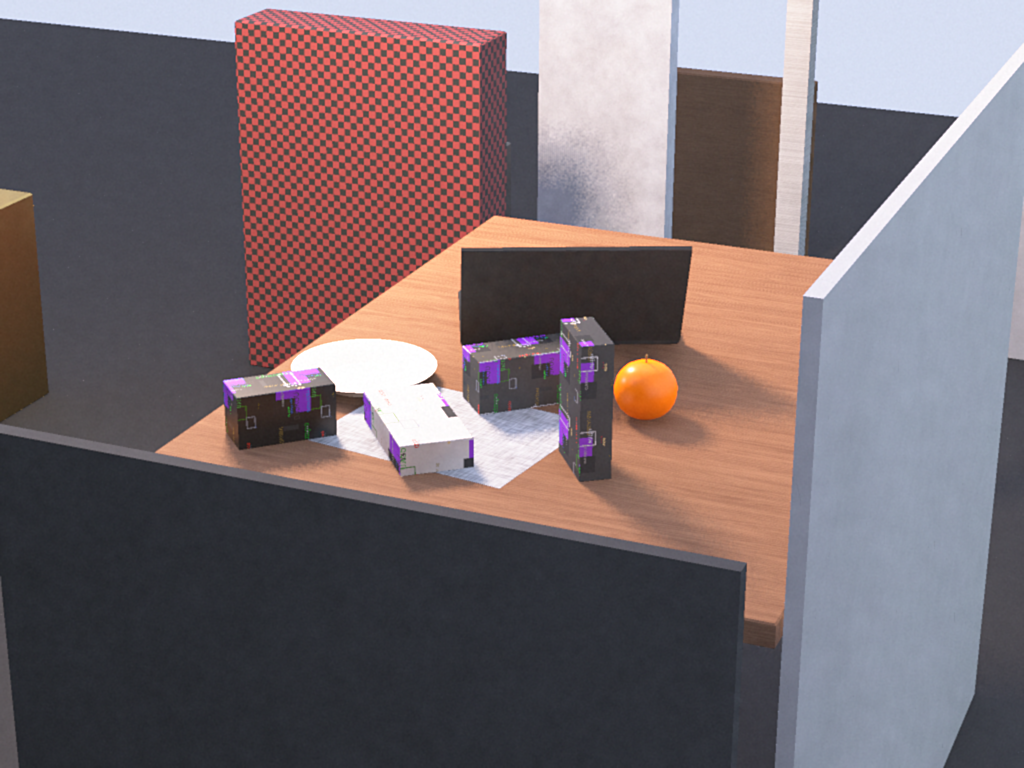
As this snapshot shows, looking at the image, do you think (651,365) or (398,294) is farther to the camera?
(398,294)

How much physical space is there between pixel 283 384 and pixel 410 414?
16.0cm

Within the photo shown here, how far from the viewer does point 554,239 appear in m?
3.328

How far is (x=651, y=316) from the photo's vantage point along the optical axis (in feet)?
9.351

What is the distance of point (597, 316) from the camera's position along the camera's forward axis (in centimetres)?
284.7

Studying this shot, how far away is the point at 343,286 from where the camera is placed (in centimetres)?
458.3

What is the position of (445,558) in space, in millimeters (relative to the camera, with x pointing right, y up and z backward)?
(-65, -171, -2063)

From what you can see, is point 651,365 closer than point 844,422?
No

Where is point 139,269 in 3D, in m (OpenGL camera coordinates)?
(-0.953, 0.293, -5.374)

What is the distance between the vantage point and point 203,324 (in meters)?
5.001

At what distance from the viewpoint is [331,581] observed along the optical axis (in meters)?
2.128

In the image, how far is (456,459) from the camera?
2.498 m

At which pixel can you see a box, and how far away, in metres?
(512, 374), 2.654 metres

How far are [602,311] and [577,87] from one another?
2.159m

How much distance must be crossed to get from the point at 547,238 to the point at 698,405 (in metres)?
0.714

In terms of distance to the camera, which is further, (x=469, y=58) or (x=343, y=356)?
(x=469, y=58)

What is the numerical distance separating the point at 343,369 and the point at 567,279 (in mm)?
321

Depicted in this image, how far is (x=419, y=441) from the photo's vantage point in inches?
97.71
